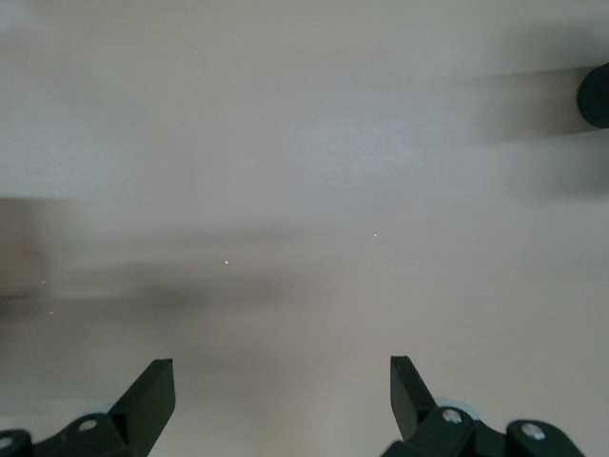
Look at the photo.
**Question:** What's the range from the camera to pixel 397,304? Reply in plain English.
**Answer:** Estimated at 61.4 centimeters.

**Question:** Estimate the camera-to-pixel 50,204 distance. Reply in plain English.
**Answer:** 60.2 centimeters from the camera.

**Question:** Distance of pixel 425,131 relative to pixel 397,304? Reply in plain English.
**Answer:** Close to 28.2 centimeters.

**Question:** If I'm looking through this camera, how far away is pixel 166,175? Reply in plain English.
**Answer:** Looks like 59.2 centimeters.

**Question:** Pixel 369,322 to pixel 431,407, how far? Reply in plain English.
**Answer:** The distance is about 52.0 centimeters.

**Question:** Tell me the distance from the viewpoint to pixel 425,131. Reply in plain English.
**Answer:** Roughly 57.4 centimeters from the viewpoint.

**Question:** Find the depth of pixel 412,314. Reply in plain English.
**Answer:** That's 61.5 centimeters.

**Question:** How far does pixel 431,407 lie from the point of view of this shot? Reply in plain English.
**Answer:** 11.3 centimeters from the camera.

